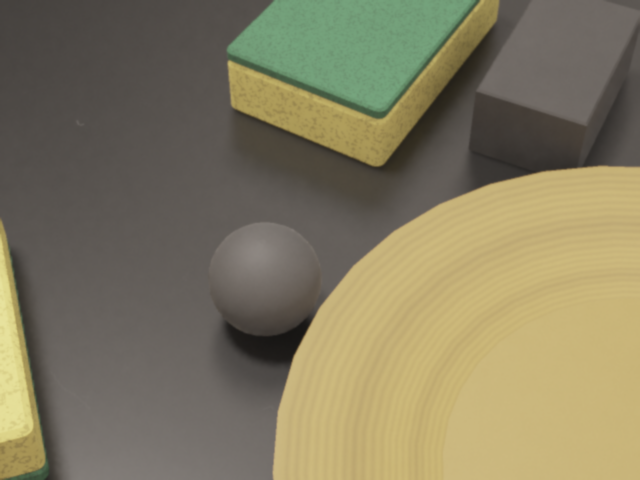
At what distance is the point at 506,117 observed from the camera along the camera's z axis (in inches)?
17.83

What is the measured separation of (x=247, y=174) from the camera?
1.532ft

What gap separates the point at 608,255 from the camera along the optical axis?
426mm

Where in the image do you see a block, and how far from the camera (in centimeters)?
[554,83], 45.2 centimeters

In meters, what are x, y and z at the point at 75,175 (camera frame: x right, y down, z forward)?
(-0.099, -0.026, 0.467)

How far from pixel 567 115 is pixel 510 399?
0.383ft

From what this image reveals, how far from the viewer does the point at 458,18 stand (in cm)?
48.1

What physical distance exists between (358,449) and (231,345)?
0.221ft

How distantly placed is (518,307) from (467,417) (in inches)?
1.97

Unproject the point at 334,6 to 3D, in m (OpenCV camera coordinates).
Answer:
(0.006, -0.098, 0.486)

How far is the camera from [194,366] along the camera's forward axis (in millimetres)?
405

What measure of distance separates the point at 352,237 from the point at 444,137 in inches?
2.67

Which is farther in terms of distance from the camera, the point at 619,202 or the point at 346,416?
the point at 619,202

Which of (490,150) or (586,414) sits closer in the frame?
(586,414)

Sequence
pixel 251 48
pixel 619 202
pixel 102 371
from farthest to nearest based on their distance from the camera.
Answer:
pixel 251 48 → pixel 619 202 → pixel 102 371

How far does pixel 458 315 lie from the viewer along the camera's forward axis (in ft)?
1.339

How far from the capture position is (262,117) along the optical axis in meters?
0.484

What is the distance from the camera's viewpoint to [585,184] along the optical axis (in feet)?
1.444
